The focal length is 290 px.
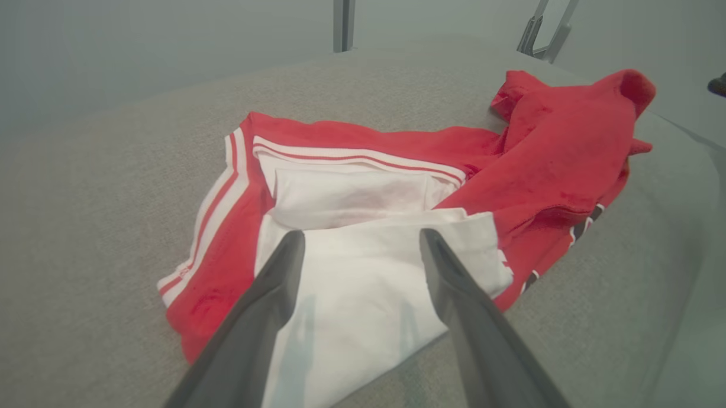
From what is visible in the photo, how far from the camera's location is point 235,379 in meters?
0.06

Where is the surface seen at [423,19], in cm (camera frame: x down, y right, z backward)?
(-56.1, 18.3, -89.5)

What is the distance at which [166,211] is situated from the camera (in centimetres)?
19.3

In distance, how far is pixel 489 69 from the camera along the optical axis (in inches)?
18.00

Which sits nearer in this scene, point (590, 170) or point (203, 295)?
point (203, 295)

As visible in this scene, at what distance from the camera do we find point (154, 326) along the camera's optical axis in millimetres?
142

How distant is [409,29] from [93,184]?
2.934ft

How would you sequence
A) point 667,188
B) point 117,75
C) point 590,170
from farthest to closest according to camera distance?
point 117,75, point 667,188, point 590,170

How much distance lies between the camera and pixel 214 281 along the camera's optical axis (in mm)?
141

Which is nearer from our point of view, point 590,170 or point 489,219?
point 489,219

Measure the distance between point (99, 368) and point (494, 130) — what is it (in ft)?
1.16

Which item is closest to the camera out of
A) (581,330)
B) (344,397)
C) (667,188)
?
(344,397)

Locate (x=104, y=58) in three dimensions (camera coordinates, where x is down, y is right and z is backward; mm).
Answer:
(-251, -444, -493)

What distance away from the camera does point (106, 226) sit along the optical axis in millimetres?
180

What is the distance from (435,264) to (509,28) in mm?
1452

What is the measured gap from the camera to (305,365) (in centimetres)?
12.1

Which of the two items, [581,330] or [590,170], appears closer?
[581,330]

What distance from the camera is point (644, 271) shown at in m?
0.22

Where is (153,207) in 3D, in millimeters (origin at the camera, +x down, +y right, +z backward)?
(2, -141, -194)

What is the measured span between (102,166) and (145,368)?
0.17 metres

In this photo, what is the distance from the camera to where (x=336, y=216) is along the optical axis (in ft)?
0.55

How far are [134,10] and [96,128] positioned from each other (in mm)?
369

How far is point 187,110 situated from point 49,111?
0.42m
